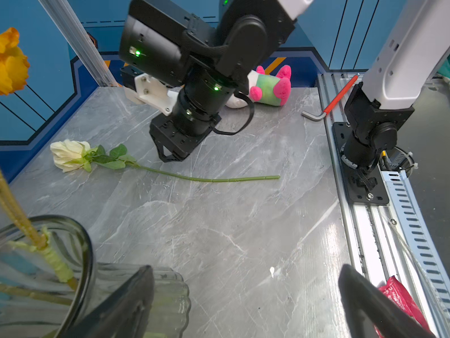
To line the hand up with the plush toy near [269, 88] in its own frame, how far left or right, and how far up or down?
0.063m right; 0.039m up

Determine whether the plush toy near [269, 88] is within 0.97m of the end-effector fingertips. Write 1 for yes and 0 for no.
1

